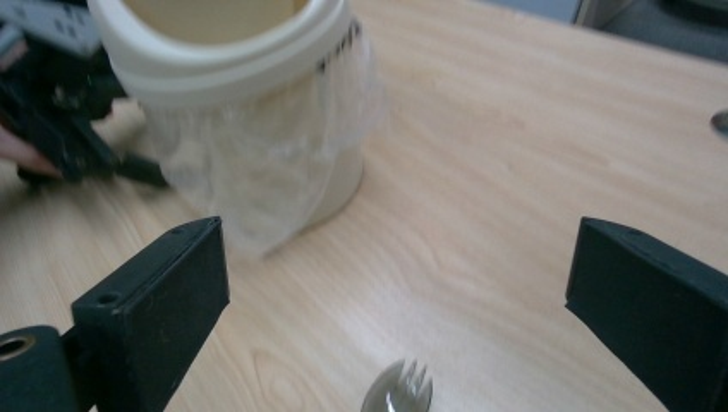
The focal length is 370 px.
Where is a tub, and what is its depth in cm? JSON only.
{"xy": [260, 129], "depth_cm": 19.9}
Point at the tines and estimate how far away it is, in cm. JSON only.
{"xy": [411, 378], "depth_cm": 20.7}
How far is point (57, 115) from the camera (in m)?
0.273
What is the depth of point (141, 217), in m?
0.310
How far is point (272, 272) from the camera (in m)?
0.263
